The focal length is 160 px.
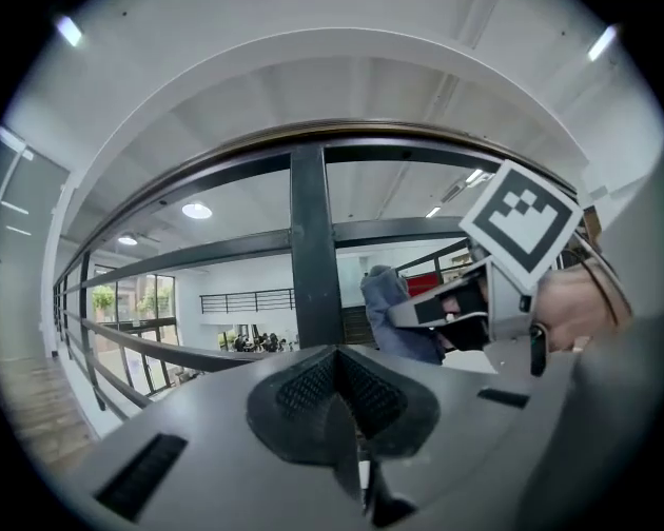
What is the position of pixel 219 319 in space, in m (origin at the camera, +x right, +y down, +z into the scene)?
(-5.218, 2.512, 6.338)

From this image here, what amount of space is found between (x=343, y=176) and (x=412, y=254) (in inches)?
177.49

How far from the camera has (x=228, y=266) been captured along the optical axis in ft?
23.00

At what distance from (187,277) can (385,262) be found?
926.9 cm

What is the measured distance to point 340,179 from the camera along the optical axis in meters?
4.19

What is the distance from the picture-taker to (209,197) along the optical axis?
12.407ft

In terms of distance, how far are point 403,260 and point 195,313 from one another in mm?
9903

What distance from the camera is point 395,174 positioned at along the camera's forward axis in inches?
158.41

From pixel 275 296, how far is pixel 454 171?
7.78m

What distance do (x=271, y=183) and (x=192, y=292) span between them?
6.44m

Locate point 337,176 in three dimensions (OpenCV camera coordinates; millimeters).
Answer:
(153, -2457, 4061)

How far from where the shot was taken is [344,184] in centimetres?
445.0

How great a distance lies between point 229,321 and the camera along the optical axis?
6312 millimetres

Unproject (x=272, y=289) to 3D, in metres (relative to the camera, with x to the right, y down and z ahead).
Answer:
(-2.620, 1.043, 6.750)

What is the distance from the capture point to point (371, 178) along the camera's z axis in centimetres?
423.7

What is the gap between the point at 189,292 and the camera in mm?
5960

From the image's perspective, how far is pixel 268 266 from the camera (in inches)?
274.11
